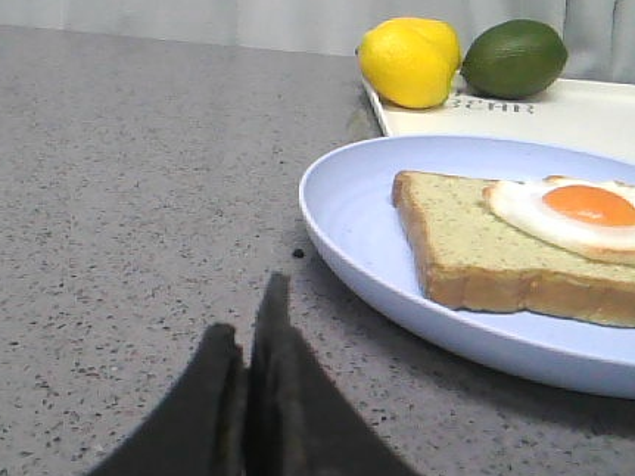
Let me know the depth of the white tray @ x=613, y=120. [mm] Roughly is fine.
About 623 mm
Are the camera and the light blue plate @ x=377, y=248 more than 200 mm apart?
Yes
Quick sanity check: the sandwich @ x=554, y=248 more than 210 mm out from the camera?
Yes
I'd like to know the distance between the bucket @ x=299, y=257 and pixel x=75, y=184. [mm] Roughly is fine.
This photo doesn't show any bucket.
